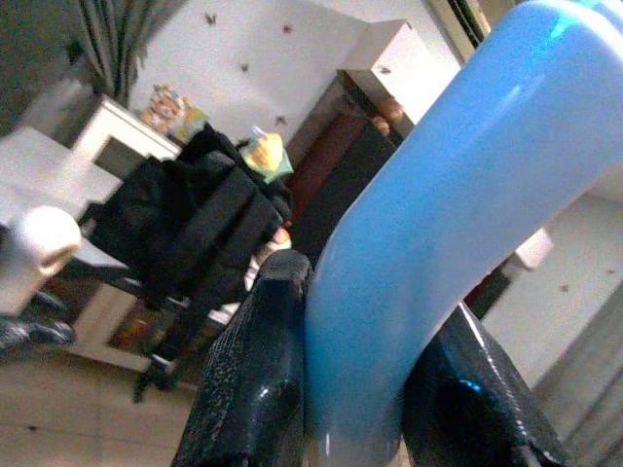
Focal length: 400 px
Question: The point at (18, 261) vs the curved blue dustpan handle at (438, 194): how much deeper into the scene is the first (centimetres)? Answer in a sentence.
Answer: It's 11.5 cm deeper.

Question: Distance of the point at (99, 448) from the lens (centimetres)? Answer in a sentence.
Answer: That's 99.5 cm.

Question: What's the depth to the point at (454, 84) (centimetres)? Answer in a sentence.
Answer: It's roughly 6.4 cm from the lens.

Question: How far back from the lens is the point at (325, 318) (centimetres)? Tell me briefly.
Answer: About 6.5 cm from the camera.

